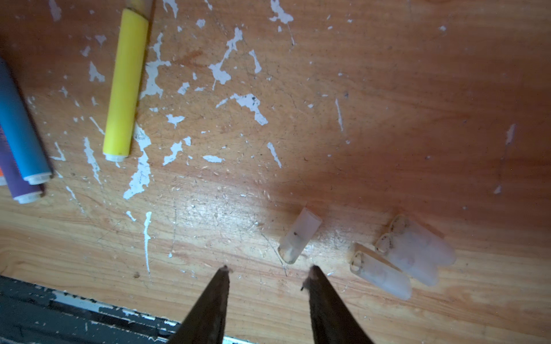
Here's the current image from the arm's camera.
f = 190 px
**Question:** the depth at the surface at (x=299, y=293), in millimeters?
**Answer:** 149 mm or so.

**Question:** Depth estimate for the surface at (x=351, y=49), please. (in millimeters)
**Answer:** Roughly 126 mm from the viewpoint.

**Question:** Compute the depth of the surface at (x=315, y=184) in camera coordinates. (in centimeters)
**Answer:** Looks like 13.8 cm.

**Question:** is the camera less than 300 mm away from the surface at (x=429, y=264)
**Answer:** yes

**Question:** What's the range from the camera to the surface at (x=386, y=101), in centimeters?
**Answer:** The depth is 12.7 cm.

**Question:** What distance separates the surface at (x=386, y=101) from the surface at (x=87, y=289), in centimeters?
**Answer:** 28.7 cm or so.

